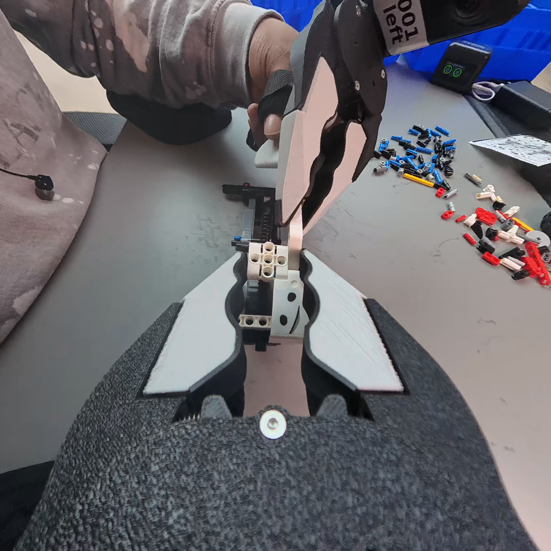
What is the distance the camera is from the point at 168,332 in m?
0.079

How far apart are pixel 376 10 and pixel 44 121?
0.295 m

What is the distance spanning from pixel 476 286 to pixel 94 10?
1.596 ft

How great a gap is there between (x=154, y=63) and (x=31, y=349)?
0.311 m

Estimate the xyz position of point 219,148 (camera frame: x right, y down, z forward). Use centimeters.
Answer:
(-7.7, -17.4, 31.6)

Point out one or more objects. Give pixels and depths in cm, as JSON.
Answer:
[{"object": "white beam", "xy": [296, 238], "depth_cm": 14.1}, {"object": "blue bin", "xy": [506, 44], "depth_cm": 44.2}, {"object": "paper sheet", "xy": [512, 149], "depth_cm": 33.3}, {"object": "grey table", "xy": [149, 238], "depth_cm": 23.7}]

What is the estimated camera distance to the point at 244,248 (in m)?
0.166

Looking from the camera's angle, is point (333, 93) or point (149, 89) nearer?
point (333, 93)

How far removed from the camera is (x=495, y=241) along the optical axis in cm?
27.0

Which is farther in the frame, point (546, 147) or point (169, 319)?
point (546, 147)

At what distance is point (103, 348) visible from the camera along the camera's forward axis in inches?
7.24

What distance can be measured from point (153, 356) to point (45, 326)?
19.0 cm

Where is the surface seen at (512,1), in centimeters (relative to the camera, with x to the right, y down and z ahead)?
(11.9, -13.8, 11.7)

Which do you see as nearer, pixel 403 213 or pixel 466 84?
pixel 403 213

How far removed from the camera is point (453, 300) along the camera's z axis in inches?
8.96

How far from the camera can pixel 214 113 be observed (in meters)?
0.327

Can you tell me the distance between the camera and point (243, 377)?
0.077 m

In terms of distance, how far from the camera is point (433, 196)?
30.1cm
